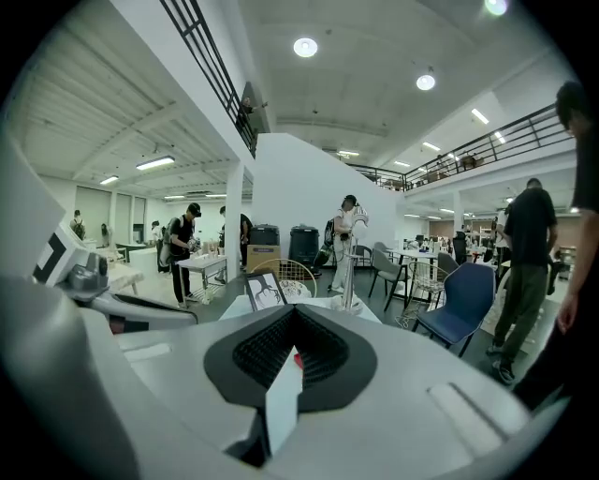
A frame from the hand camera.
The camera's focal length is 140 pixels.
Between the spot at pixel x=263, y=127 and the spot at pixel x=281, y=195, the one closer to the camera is the spot at pixel x=281, y=195.
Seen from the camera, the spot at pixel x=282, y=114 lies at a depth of 4.00 metres.
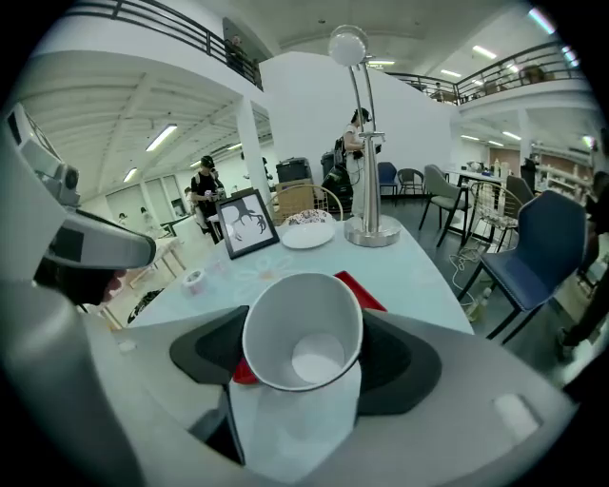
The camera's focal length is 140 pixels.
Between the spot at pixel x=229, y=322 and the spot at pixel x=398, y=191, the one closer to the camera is the spot at pixel x=229, y=322.
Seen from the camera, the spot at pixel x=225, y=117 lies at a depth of 2.31 metres.
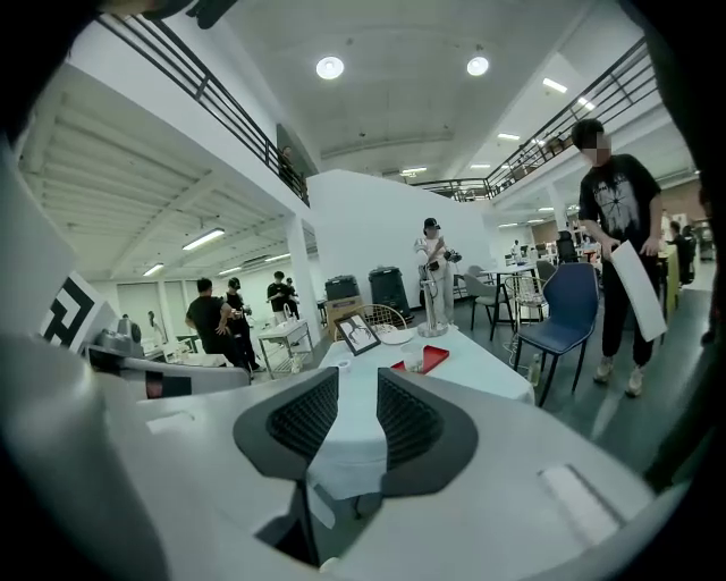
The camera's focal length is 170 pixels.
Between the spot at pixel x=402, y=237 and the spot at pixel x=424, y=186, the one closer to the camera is the spot at pixel x=402, y=237.
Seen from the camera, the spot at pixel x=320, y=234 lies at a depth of 3.57 metres.
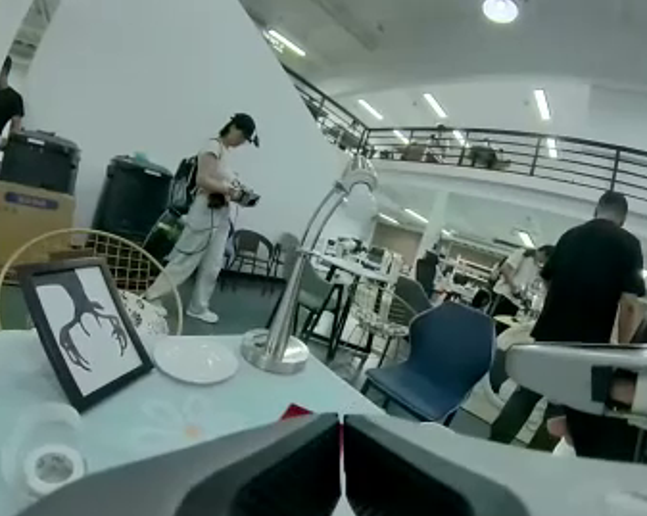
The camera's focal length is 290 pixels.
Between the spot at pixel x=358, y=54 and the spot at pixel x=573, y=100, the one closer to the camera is the spot at pixel x=573, y=100.
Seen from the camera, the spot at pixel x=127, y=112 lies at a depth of 2.25 metres.
